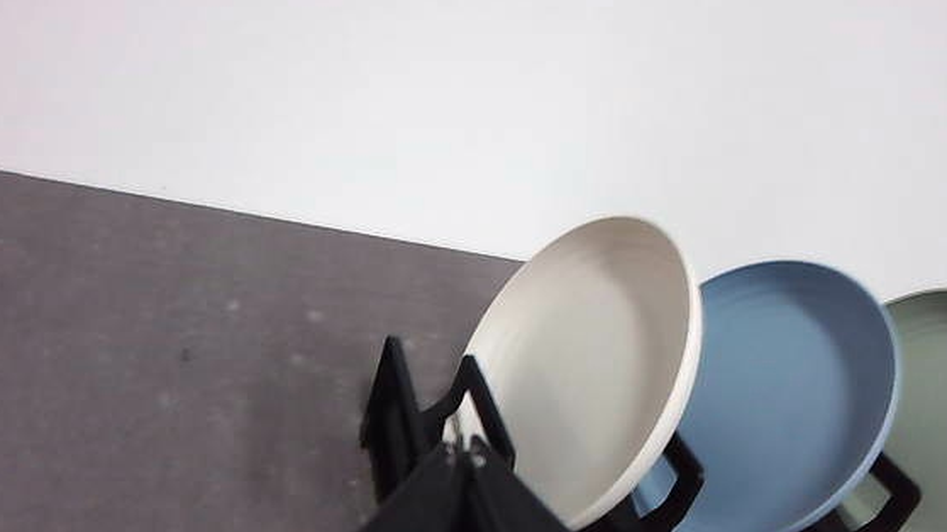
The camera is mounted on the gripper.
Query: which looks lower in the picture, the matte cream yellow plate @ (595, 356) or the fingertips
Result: The fingertips.
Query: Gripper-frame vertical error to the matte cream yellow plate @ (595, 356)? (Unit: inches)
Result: Down: 4.7 inches.
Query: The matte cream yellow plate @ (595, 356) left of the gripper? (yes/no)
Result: No.
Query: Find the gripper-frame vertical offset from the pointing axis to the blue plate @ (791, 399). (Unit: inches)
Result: Down: 5.9 inches.
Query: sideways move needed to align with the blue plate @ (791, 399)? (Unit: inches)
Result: Right: 8.0 inches.
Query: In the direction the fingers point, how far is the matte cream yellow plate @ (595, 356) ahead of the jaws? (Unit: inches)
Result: 12.2 inches.
